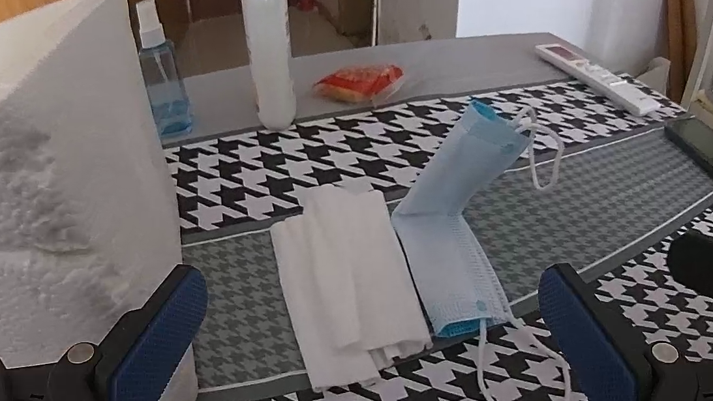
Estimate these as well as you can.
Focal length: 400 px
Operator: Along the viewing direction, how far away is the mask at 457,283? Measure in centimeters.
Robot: Close to 19.9 cm.
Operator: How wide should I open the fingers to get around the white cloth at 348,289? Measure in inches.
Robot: 2.7 in wide.
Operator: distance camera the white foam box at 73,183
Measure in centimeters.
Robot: 8.8 cm from the camera.
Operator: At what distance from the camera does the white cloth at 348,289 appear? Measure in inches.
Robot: 7.8 in.
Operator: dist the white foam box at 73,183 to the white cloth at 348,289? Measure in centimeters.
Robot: My estimate is 14.5 cm.
